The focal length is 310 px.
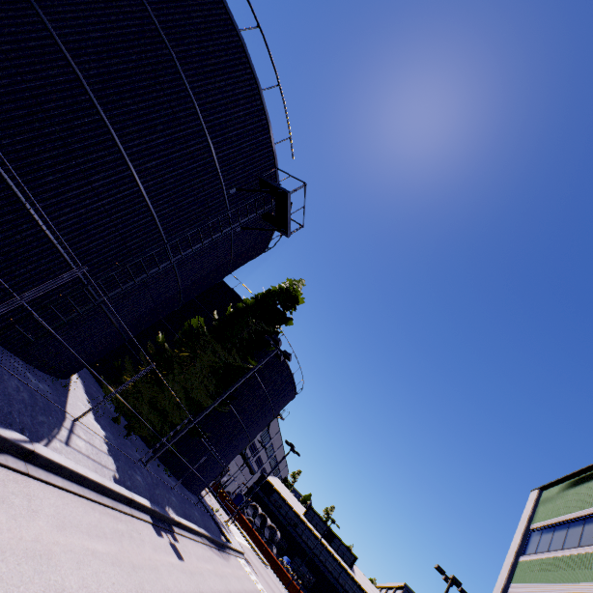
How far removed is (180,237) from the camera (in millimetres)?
12112

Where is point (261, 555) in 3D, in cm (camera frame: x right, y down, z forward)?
(-471, 3449, 4160)

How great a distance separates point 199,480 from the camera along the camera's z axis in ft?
82.7

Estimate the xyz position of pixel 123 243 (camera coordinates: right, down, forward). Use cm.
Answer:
(-617, -189, 1101)

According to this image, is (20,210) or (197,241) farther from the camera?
(197,241)

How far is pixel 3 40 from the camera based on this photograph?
8.01m

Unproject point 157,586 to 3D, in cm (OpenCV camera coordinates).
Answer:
(-361, 754, 814)

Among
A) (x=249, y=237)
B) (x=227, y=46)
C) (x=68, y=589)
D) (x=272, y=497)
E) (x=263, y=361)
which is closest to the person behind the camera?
(x=68, y=589)

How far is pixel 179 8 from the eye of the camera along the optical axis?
1048 centimetres

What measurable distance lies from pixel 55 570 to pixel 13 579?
1.08 m

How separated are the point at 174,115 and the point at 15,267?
272 inches

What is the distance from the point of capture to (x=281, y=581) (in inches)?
1651

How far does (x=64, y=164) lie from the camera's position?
9.07 m

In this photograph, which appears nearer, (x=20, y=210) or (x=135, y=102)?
(x=20, y=210)

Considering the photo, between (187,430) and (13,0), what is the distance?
19259 millimetres

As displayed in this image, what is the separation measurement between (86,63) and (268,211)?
8662 mm

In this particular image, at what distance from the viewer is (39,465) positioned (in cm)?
690

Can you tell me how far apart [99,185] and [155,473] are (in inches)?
615

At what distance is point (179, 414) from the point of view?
19.6 metres

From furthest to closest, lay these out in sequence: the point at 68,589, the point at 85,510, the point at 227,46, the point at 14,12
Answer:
the point at 227,46, the point at 14,12, the point at 85,510, the point at 68,589

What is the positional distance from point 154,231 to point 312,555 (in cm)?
5922

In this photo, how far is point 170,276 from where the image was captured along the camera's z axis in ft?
44.4

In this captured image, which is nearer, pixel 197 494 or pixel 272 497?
pixel 197 494
